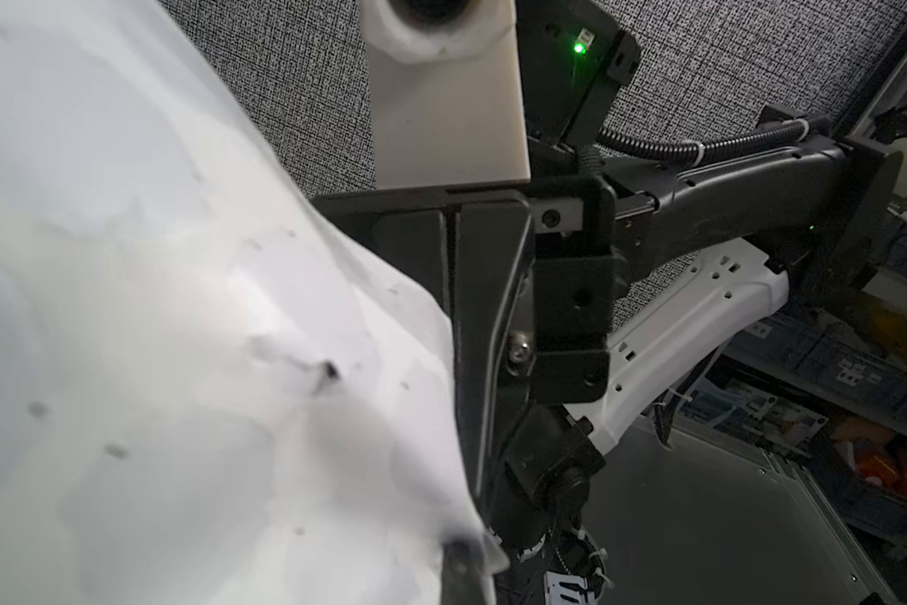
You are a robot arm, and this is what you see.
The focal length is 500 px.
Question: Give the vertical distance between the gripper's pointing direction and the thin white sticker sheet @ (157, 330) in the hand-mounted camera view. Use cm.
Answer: 6.3 up

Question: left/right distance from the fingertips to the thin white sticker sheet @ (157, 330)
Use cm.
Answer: 2.6 left

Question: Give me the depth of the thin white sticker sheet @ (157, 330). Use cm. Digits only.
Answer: 4.7

